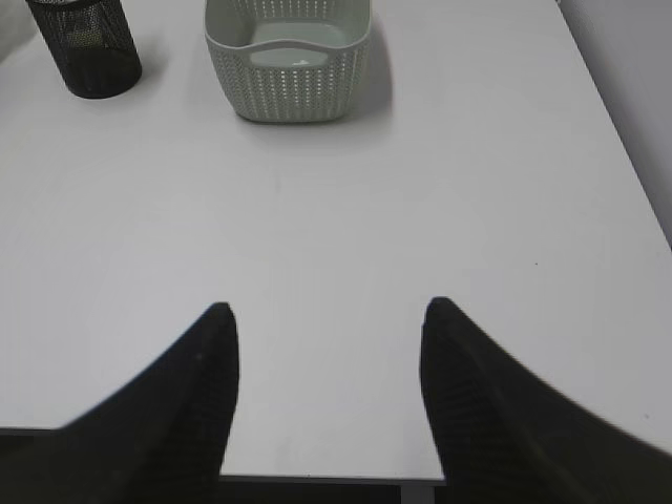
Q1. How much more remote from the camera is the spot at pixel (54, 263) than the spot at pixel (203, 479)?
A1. 0.299 meters

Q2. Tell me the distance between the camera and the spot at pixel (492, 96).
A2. 0.514 meters

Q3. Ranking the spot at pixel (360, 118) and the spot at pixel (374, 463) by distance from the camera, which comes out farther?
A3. the spot at pixel (360, 118)

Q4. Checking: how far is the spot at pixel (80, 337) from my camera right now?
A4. 0.353 meters

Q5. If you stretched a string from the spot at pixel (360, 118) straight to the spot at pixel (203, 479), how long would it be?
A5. 0.434 meters

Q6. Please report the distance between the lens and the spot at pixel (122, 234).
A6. 0.407 meters

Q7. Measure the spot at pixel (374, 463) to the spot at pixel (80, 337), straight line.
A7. 0.212 meters

